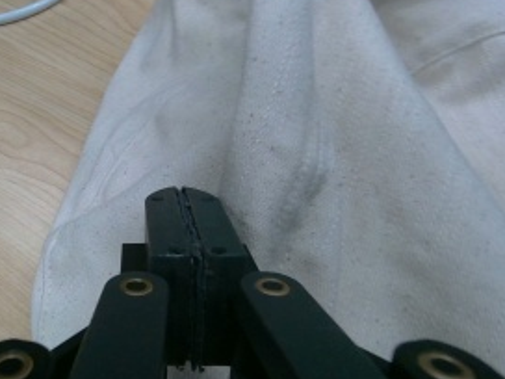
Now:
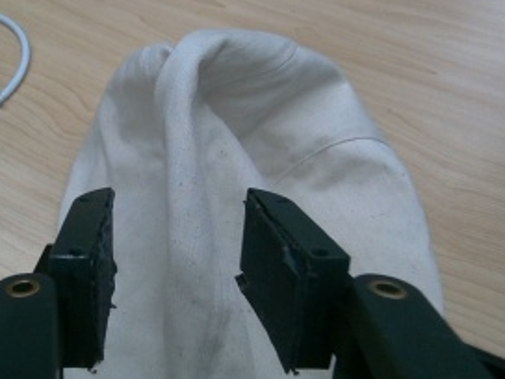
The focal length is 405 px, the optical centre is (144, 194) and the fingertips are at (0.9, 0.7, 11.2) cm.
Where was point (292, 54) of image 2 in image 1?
out of view
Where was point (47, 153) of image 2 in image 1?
[112, 50]
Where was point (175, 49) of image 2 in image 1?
out of view
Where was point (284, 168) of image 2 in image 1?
[410, 65]
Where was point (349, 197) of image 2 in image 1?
[503, 115]
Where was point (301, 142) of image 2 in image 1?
[443, 29]
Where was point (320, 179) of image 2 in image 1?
[459, 86]
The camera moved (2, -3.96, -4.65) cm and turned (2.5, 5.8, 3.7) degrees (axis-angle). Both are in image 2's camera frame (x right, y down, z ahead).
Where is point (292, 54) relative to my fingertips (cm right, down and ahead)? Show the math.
Same point in image 1: out of view, so can't triangulate
Depth by eye: about 19.1 cm
Right of the camera = (x - centre x) * depth / focal length = (292 - 144) * 19.1 / 405 = 7.0 cm
Down from the camera = (y - centre y) * depth / focal length = (54 - 194) * 19.1 / 405 = -6.6 cm
Offset = (right, down, depth) - fingertips = (7.0, -6.6, 19.1) - (0.9, 0.7, 11.2) = (6.1, -7.3, 7.9) cm
Between the fingers? no
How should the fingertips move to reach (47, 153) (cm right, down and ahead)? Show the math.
Same point in image 1: (112, 50)
Lens distortion: small
Corrected for the turn = (112, 50) rotated by (-2.5, -5.8, -3.7) degrees = (62, 71)
Disparity in y = 71 - 153 = -82 px
Pixels from centre = 71 - 194 = -123 px
Depth = (focal length * move down - pixels from centre * move ahead) / disparity = (405 * (-3.96) - (-123) * (-4.65)) / (-82) = (-1603.8 - 571.95) / (-82) = -2175.75 / (-82) = 26.5 cm
Right of the camera = (x - centre x) * depth / focal length = (47 - 144) * 26.5 / 405 = -6.3 cm
Down from the camera = (y - centre y) * depth / focal length = (153 - 194) * 26.5 / 405 = -2.7 cm
Offset = (right, down, depth) - fingertips = (-6.3, -2.7, 26.5) - (0.9, 0.7, 11.2) = (-7.2, -3.4, 15.3) cm
Between the fingers? no
